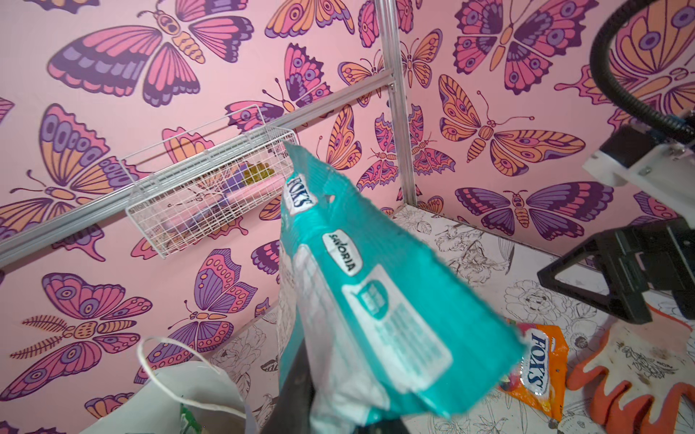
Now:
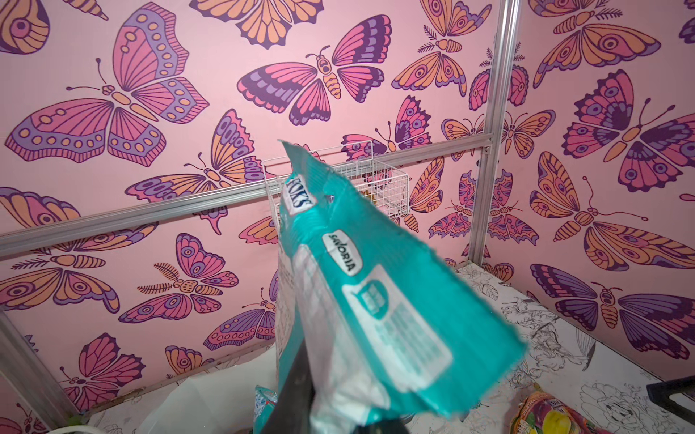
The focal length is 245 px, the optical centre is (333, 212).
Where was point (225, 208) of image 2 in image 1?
[97, 228]
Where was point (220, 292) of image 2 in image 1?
[133, 322]
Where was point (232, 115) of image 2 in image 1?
[58, 112]
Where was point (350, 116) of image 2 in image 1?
[227, 82]
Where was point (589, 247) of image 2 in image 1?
[495, 159]
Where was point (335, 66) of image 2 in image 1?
[183, 23]
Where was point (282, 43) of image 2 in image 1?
[96, 3]
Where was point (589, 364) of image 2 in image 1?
[510, 267]
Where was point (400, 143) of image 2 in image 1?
[297, 101]
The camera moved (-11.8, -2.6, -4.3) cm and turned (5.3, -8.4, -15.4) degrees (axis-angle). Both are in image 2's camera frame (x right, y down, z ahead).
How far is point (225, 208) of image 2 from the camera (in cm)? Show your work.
Same point in image 1: (97, 228)
Lens distortion: small
Corrected for the turn = (97, 228) rotated by (-5.3, 8.4, 15.4) degrees = (159, 196)
Shift in x = 159 - 225 = -66 px
Pixels from centre = 159 - 333 = -174 px
Depth = (focal length * move right - pixels from centre * move ahead) / shift = (245 * (-11.8) - (-174) * (-4.3)) / (-66) = (-2891 - 748.2) / (-66) = -3639.2 / (-66) = 55.1 cm
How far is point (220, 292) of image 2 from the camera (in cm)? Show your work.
Same point in image 1: (133, 322)
Lens distortion: small
Corrected for the turn = (133, 322) rotated by (-5.3, 8.4, 15.4) degrees = (159, 287)
Shift in x = 159 - 220 = -61 px
Pixels from centre = 159 - 333 = -174 px
Depth = (focal length * move right - pixels from centre * move ahead) / shift = (245 * (-11.8) - (-174) * (-4.3)) / (-61) = (-2891 - 748.2) / (-61) = -3639.2 / (-61) = 59.7 cm
